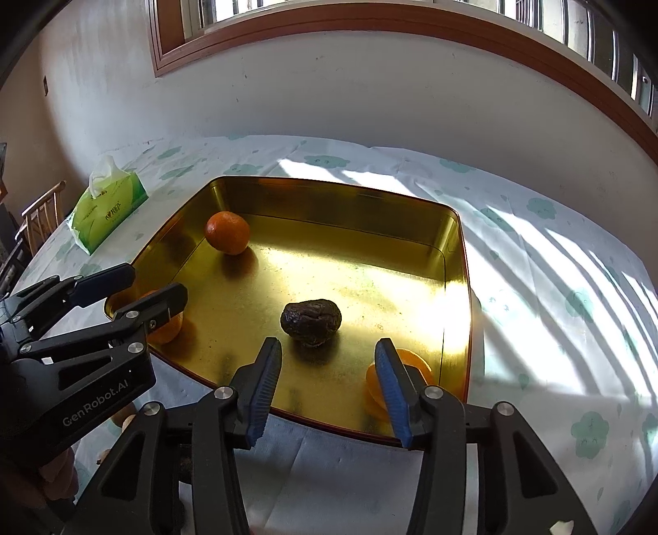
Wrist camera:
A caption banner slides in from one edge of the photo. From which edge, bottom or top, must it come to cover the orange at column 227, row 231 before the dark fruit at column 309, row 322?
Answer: top
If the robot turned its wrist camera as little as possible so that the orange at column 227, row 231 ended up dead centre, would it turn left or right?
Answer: left
